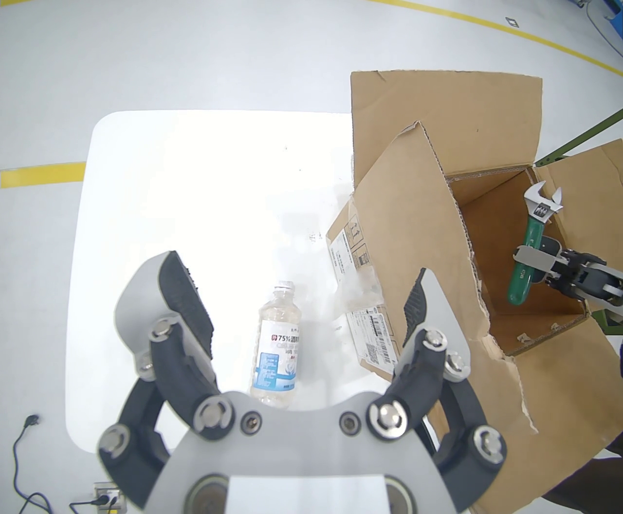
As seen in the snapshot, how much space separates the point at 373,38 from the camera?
1.933ft

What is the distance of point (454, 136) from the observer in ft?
0.91

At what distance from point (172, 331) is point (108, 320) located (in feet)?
1.34

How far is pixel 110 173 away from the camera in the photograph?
16.42 inches

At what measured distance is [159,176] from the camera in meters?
0.44

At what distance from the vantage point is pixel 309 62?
0.54 m

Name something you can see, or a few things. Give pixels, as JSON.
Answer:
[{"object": "clear labelled bottle", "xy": [278, 345]}]

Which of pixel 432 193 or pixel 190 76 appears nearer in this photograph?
pixel 432 193

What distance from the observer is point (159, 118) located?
0.45 m

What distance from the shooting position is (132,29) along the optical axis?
19.93 inches

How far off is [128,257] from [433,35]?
3.230 feet

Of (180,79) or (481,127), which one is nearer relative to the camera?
(481,127)

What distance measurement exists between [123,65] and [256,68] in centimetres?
30.1

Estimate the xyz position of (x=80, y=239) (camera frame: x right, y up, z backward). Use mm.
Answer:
(-386, 36, -382)

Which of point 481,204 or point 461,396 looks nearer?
point 461,396

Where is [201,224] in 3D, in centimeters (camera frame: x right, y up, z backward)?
(-19.3, 6.8, -44.2)

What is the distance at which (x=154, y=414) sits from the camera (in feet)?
0.26

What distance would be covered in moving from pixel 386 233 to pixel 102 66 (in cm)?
71.6
